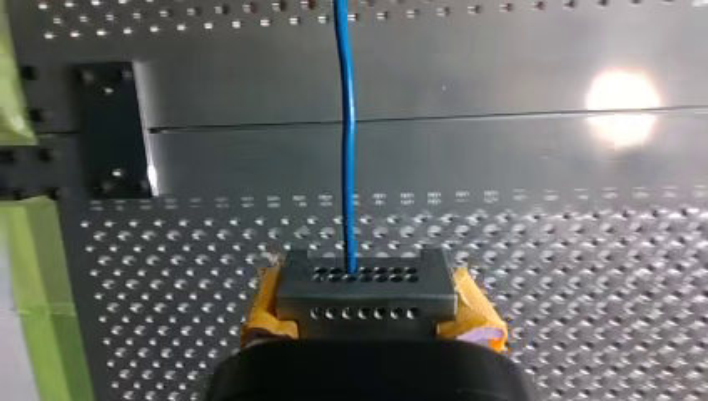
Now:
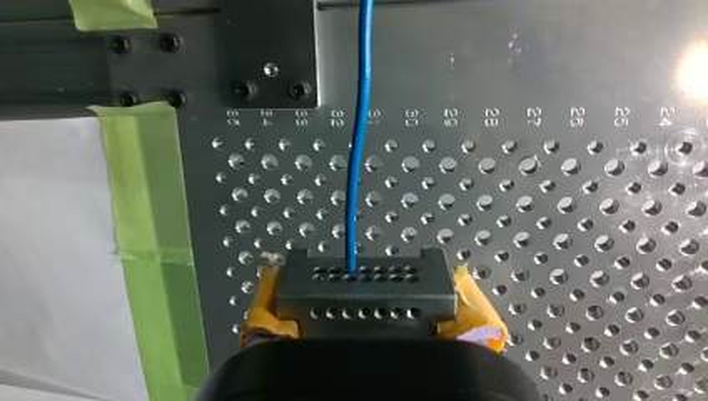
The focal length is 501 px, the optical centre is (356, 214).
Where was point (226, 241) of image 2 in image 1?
[98, 295]
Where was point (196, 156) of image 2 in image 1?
[70, 233]
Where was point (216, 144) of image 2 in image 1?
[85, 225]
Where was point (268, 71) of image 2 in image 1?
[117, 173]
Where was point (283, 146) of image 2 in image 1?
[134, 224]
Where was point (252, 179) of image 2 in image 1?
[115, 248]
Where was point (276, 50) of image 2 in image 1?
[121, 159]
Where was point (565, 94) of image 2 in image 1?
[317, 184]
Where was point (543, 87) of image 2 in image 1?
[303, 180]
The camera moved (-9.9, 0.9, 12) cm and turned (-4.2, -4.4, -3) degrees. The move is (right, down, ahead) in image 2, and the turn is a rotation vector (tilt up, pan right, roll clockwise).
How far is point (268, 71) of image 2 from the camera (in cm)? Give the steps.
In image 1: (117, 173)
Lens distortion: small
With the camera's turn undone = (117, 173) rotated by (4.2, 4.4, 3) degrees = (164, 126)
Disparity in x = 164 − 268 = -104 px
Pixels from centre = 164 − 356 = -192 px
Depth = (focal length × move right − pixels from centre × move ahead) / disparity = (501 × (-9.9) − (-192) × 12) / (-104) = (-4959.9 − (-2304)) / (-104) = -2655.9 / (-104) = 25.5 cm
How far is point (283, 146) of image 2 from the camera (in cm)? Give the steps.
In image 1: (134, 224)
Lens distortion: small
With the camera's turn undone = (134, 224) rotated by (4.2, 4.4, 3) degrees = (179, 177)
Disparity in x = 179 − 283 = -104 px
Pixels from centre = 179 − 356 = -177 px
Depth = (focal length × move right − pixels from centre × move ahead) / disparity = (501 × (-9.9) − (-177) × 12) / (-104) = (-4959.9 − (-2124)) / (-104) = -2835.9 / (-104) = 27.3 cm
